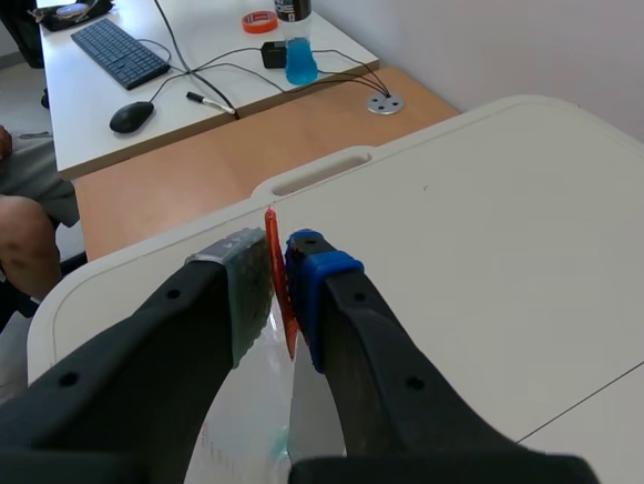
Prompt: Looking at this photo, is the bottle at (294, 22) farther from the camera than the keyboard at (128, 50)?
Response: no

